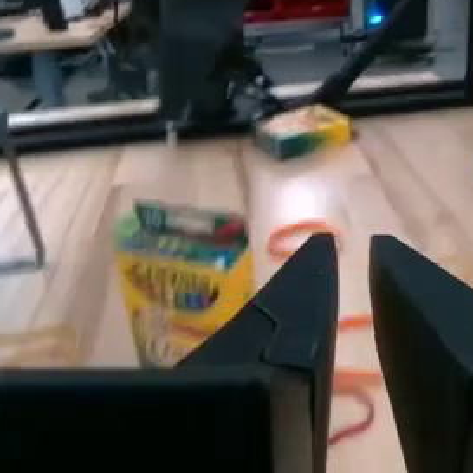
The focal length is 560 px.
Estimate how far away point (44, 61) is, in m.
2.090
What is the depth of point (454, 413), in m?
0.063
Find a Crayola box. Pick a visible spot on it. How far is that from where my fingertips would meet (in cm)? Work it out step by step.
Where the fingertips would meet: at (354, 264), depth ≈ 11.0 cm
Crayola box: at (184, 257), depth ≈ 28.7 cm
Ahead = object depth - fingertip depth = 28.7 - 11.0 = 17.7 cm
Right of the fingertips ≈ -7.0 cm
Down from the fingertips ≈ 2.7 cm
Straight-line distance = sqrt(ahead^2 + right^2 + down^2) = sqrt(17.7^2 + (-7.0)^2 + 2.7^2) = 19.2 cm
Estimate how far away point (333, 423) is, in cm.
30.8
